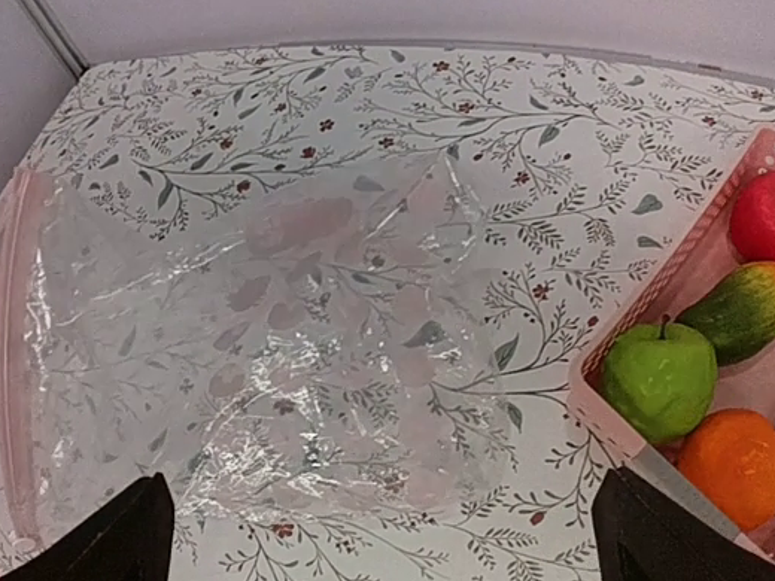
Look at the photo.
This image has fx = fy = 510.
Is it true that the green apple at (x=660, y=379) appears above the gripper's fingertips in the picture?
Yes.
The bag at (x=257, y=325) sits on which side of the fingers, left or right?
Should be left.
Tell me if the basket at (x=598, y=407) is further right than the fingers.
Yes
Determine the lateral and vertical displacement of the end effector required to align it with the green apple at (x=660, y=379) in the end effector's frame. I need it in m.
Move the gripper 0.165 m right and 0.092 m down.
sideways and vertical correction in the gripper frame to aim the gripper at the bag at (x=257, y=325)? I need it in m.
The sideways and vertical offset from the gripper's axis to the bag at (x=257, y=325) is 0.100 m left and 0.149 m down.
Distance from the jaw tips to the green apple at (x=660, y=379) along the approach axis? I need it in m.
Looks like 0.137 m.
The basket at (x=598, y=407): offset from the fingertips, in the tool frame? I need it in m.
The fingertips will meet the basket at (x=598, y=407) after a gripper-frame move of 0.121 m right, 0.099 m down and 0.128 m forward.
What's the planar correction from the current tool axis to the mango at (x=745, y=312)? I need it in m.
To center the mango at (x=745, y=312) on the tool axis, the gripper moves 0.254 m right and 0.074 m down.
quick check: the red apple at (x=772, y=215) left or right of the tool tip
Pretty sure it's right.
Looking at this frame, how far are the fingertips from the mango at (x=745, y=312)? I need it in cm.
Something like 31.6 cm.
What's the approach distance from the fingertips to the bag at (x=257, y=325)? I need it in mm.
That'd be 287 mm.
